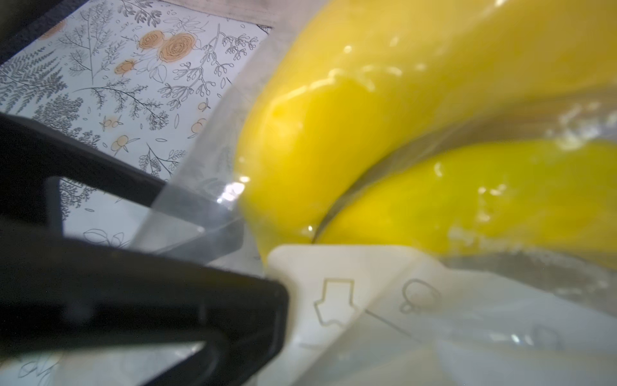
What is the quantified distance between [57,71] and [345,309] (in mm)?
359

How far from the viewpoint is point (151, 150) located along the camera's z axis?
16.8 cm

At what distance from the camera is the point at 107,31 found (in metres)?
0.245

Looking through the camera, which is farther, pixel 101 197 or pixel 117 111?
pixel 117 111

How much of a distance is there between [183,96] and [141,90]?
48 mm

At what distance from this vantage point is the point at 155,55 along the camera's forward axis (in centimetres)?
21.2

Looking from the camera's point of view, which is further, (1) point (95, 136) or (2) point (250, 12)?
(2) point (250, 12)

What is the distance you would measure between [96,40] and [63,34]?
0.062 m

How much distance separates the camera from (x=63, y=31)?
26.1 centimetres

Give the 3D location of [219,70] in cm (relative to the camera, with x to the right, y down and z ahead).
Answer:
(-8.0, -10.1, 18.8)

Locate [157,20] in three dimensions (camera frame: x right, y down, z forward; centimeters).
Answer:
(-16.8, -17.8, 23.5)

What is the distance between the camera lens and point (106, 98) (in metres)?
0.200

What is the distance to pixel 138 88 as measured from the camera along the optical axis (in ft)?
0.647

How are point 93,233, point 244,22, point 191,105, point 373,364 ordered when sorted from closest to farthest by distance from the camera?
point 373,364 < point 93,233 < point 191,105 < point 244,22

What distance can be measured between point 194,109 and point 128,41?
142 millimetres

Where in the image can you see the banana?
(367, 116)

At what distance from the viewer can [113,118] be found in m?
0.188

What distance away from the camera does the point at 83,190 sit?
0.164 m
